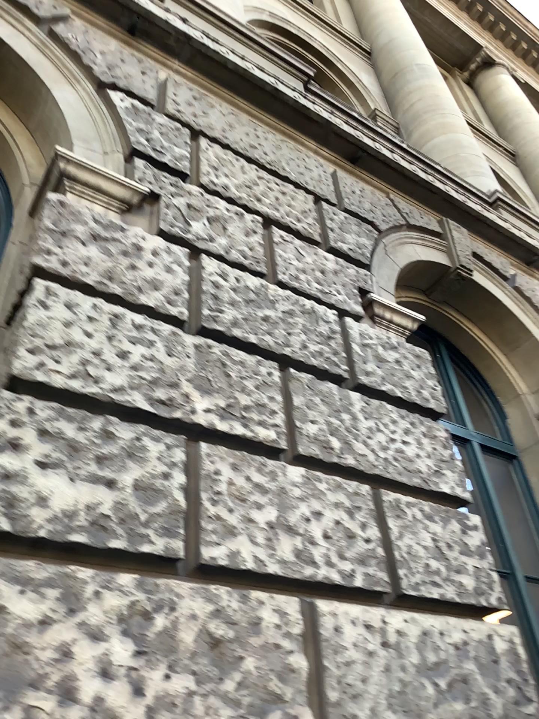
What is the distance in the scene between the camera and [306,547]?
2.19m

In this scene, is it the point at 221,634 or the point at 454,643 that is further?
the point at 454,643

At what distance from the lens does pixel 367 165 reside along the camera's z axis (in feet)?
15.6

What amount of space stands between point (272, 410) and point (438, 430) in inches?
44.3

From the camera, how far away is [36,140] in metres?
3.11

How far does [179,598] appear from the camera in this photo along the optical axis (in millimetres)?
1794

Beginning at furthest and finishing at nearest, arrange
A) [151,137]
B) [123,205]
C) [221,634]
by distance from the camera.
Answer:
1. [151,137]
2. [123,205]
3. [221,634]

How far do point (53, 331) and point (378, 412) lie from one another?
159 centimetres

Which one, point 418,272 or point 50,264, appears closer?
point 50,264

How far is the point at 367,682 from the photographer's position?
201 cm

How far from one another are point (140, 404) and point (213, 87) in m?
2.69

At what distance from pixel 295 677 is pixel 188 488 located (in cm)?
68

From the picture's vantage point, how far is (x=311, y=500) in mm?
2346

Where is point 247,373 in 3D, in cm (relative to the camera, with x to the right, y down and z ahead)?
(-9, 9, 253)

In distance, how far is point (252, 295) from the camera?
288 cm

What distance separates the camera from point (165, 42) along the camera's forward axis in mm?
3791

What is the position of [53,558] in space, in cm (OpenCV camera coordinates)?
(-60, 58, 167)

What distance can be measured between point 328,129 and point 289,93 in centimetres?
43

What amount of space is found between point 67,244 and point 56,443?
0.89 metres

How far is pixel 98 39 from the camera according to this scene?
3422 mm

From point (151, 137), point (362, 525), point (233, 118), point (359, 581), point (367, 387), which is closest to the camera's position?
point (359, 581)

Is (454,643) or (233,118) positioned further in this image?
(233,118)

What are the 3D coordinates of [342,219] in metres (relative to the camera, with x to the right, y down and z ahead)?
(0.49, -0.87, 3.90)
